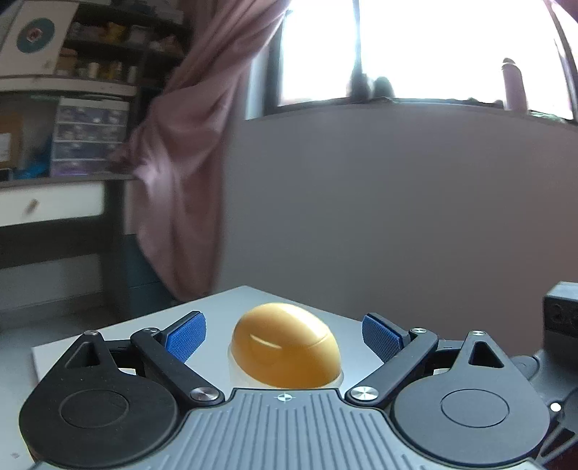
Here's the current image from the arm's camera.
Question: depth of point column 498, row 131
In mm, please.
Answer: Roughly 565mm.

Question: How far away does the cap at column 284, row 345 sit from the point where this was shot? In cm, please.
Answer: 11.5cm.

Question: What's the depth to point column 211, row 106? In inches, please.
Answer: It's roughly 42.4in from the lens.

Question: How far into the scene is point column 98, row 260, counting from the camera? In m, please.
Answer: Around 1.323m.

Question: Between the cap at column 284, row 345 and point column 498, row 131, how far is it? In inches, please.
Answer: Around 34.6in, point to point.

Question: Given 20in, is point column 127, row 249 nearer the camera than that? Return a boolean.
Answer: false

